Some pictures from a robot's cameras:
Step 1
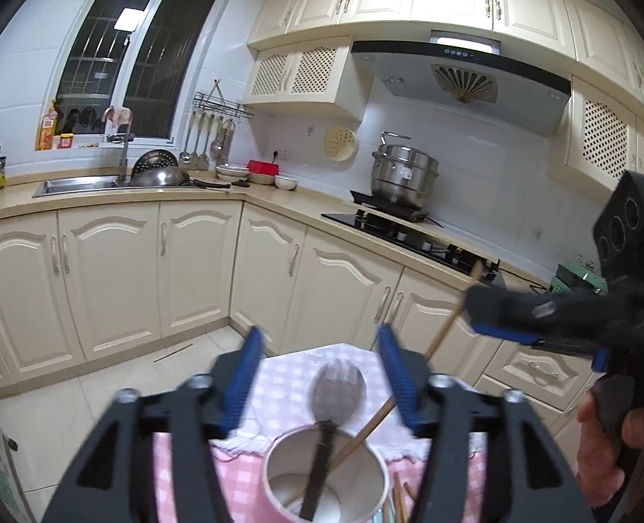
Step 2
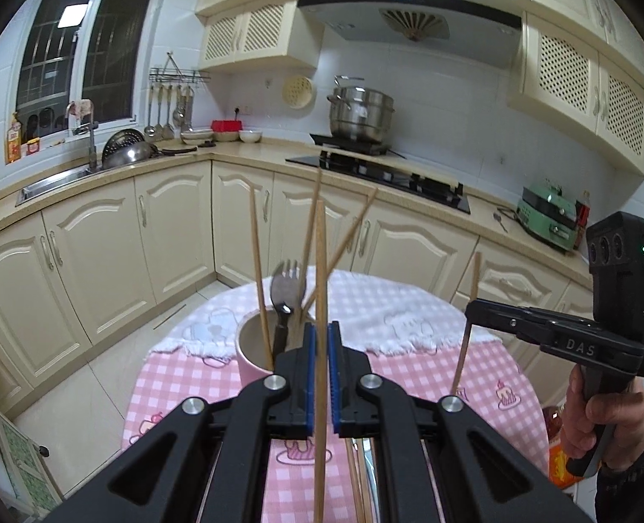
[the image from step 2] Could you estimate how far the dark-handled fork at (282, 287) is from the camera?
It's 23.8 centimetres away.
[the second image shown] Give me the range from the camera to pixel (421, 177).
It's roughly 93.0 centimetres from the lens.
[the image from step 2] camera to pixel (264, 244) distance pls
The camera is 120.7 centimetres from pixel (264, 244).
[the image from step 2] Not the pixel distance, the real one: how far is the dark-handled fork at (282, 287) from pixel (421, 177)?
88.3 centimetres or so.
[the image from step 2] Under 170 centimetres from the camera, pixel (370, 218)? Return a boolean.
true
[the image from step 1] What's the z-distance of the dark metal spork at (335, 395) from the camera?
Depth: 15.5 centimetres.
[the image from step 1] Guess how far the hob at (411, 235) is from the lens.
The depth is 91.1 centimetres.
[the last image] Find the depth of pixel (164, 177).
Pixel (164, 177) sits about 96.1 centimetres away.
